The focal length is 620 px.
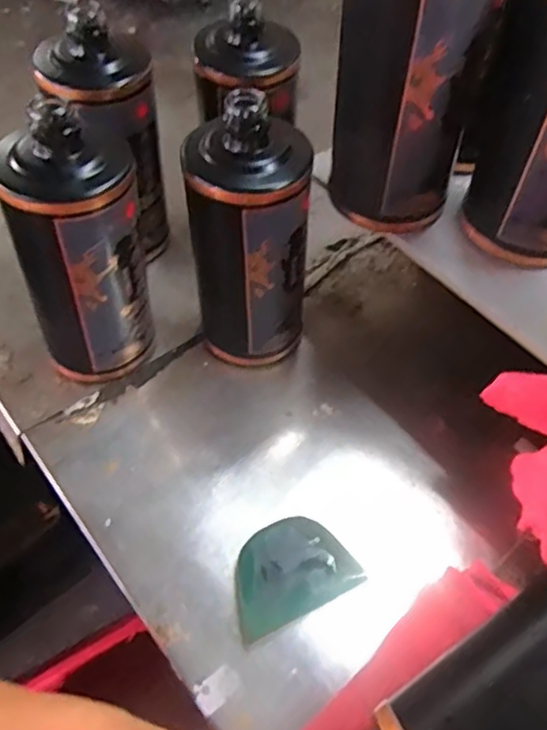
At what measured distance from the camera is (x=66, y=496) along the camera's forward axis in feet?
1.34

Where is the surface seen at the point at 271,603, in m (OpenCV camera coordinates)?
(-0.001, 0.140, 0.367)

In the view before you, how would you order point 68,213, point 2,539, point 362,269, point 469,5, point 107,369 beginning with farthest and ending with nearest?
point 2,539 > point 362,269 > point 107,369 > point 68,213 > point 469,5

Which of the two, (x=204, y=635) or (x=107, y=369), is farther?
(x=107, y=369)

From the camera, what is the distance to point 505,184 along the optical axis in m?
0.34

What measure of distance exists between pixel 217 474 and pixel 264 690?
134 millimetres

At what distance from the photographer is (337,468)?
425mm

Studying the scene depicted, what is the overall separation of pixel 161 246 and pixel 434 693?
40.9cm

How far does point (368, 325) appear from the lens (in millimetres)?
511

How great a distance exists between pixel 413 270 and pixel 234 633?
0.33 meters

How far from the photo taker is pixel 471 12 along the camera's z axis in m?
0.29

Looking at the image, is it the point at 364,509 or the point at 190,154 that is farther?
the point at 364,509

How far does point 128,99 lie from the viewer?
1.388 feet

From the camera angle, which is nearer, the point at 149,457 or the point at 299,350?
the point at 149,457

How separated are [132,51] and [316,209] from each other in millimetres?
211

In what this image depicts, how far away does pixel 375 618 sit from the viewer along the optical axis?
371 millimetres

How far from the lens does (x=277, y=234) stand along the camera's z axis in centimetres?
37.9

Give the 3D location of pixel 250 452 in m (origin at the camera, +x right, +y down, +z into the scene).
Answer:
(-0.016, 0.061, 0.433)

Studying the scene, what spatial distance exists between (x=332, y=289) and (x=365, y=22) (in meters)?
0.24

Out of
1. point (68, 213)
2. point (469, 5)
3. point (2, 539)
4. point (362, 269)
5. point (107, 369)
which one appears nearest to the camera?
point (469, 5)

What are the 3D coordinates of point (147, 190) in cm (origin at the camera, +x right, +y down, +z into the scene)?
(-9.9, -13.7, 48.3)

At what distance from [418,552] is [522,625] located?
0.433ft

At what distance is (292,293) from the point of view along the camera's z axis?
1.415 feet
